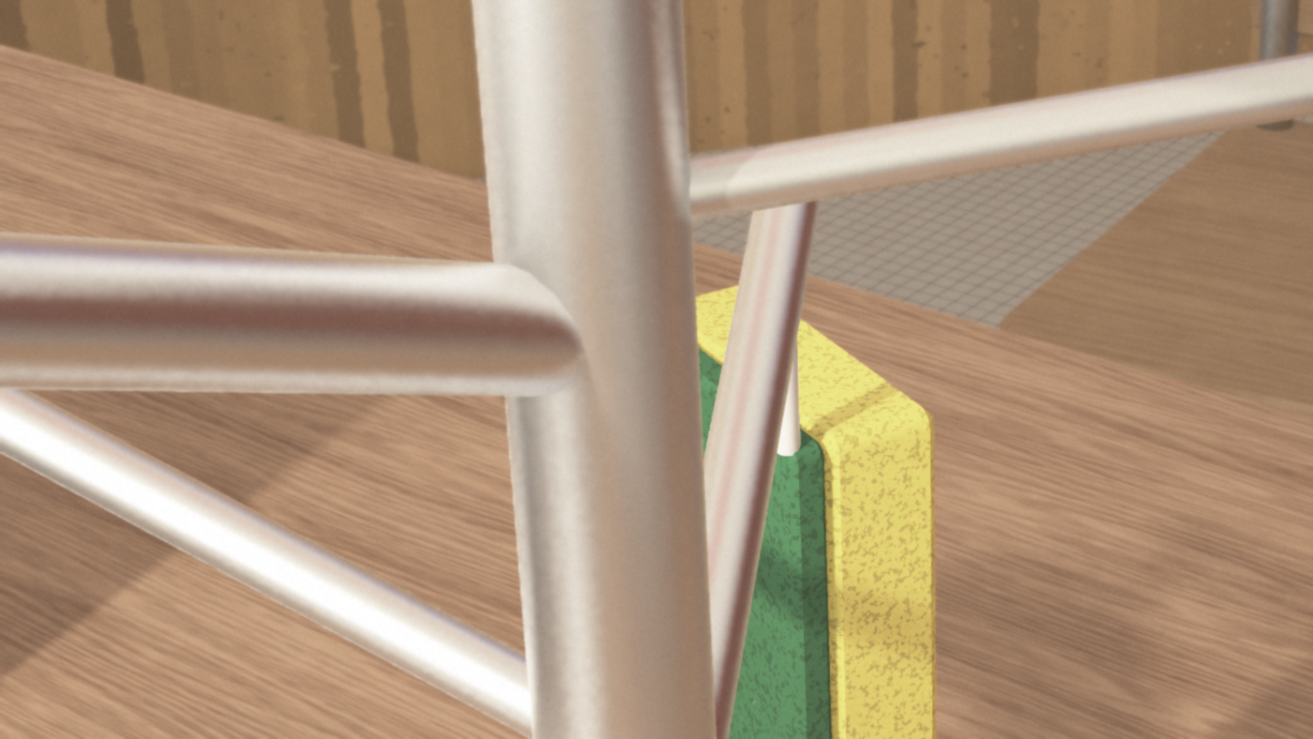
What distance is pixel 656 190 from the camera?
0.818 ft

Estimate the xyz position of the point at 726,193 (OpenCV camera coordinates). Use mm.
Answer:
(7, -17, 256)

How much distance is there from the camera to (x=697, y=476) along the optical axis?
26.7 centimetres

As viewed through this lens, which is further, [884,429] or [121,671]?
[121,671]

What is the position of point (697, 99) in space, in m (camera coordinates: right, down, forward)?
(0.047, -0.310, 3.133)

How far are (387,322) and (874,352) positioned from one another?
24.92 inches

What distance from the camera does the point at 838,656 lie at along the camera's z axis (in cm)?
42.3

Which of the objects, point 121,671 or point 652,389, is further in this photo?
point 121,671

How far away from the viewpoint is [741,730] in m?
0.446

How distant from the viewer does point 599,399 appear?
0.840ft

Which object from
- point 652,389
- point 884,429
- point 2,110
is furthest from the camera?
point 2,110

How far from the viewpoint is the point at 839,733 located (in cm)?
43.0

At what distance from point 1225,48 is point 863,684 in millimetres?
2915

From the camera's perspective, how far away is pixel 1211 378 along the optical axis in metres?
1.605

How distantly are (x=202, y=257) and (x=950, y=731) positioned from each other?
473mm

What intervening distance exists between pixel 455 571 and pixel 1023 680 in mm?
163

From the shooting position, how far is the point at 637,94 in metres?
0.244

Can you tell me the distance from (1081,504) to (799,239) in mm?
404

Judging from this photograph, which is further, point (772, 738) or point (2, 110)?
point (2, 110)

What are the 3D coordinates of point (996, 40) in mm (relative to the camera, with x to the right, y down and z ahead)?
(396, -383, 3174)

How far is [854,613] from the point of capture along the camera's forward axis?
421 mm

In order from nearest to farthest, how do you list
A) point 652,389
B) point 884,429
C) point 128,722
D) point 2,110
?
1. point 652,389
2. point 884,429
3. point 128,722
4. point 2,110

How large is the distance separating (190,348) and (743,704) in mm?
235
